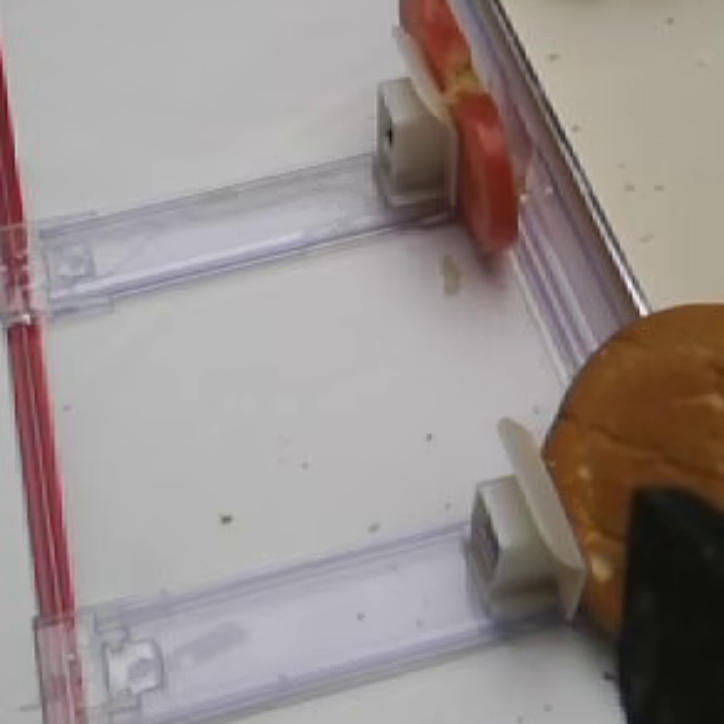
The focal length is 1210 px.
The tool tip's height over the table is 212 mm.
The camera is 328 mm above the table.
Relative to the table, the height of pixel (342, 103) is 0 mm.
